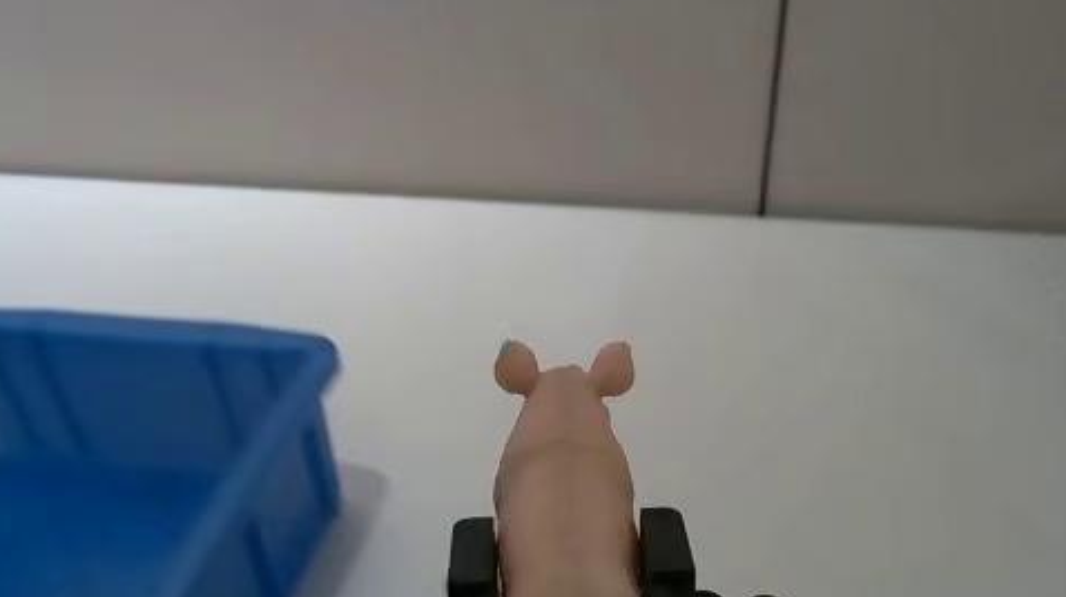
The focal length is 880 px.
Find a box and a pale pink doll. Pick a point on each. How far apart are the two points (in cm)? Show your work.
Box: pixel (288, 451), depth ≈ 28.8 cm
Pale pink doll: pixel (565, 497), depth ≈ 16.5 cm
Difference across the image ≈ 8.8 cm
Depth difference = 28.8 - 16.5 = 12.3 cm
Total distance = √(difference across the image² + depth difference²) = √(8.8² + 12.3²) = 15.1 cm
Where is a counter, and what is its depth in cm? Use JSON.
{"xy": [948, 408], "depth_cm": 38.8}
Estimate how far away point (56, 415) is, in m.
0.36
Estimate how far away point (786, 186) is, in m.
0.52
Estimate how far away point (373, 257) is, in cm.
50.7
